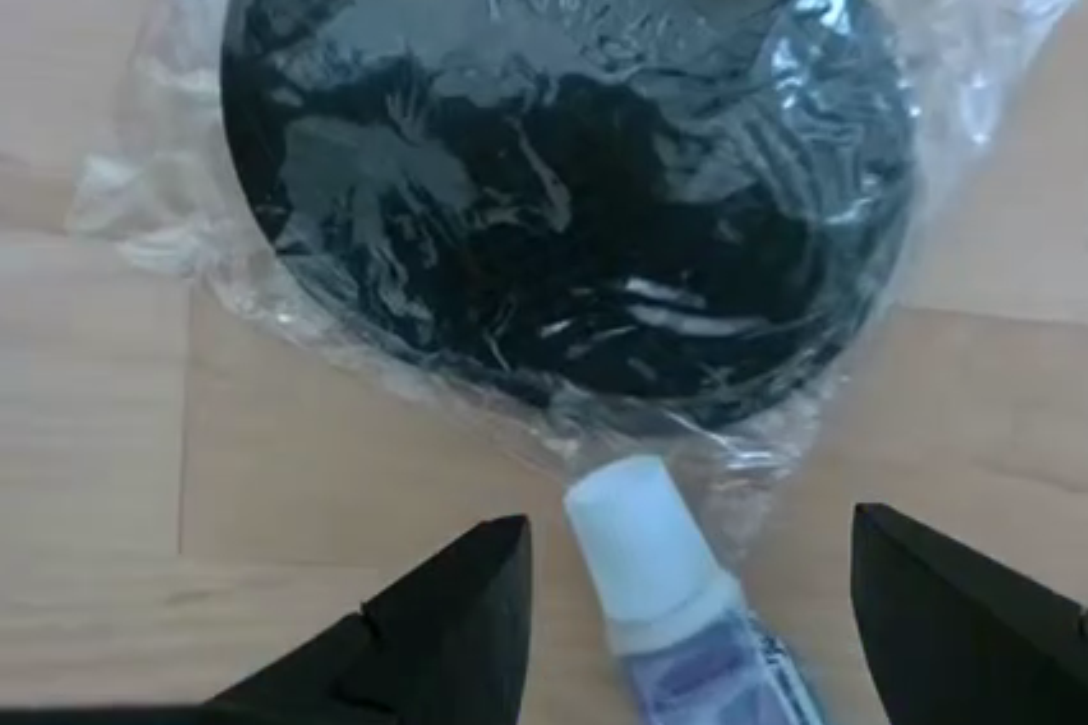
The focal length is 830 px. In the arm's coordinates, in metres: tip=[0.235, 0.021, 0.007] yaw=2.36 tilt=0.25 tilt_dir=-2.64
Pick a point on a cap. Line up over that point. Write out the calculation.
Cap: pixel (644, 547)
Spot straight below the gripper: (681, 523)
Offset right in the image ≈ -0.005 m
Offset up in the image ≈ -0.004 m
Image right, in the arm's axes = (cos(yaw), sin(yaw)) = (cos(2.36), sin(2.36)) = (-0.710, 0.704)
Image up, in the arm's axes = (-sin(yaw), cos(yaw)) = (-0.704, -0.710)
Move = offset right · image right + offset up · image up = -0.005 · (-0.710, 0.704) + (-0.004) · (-0.704, -0.710) = (0.006, -0.001) m
New position = tip + move = (0.235, 0.021) + (0.006, -0.001) = (0.241, 0.020) m
Distance to move = √(0.006² + (-0.001)²) = 0.006 m
Lined up to begin with (within 0.02 m)? 0.006 < 0.02, so yes
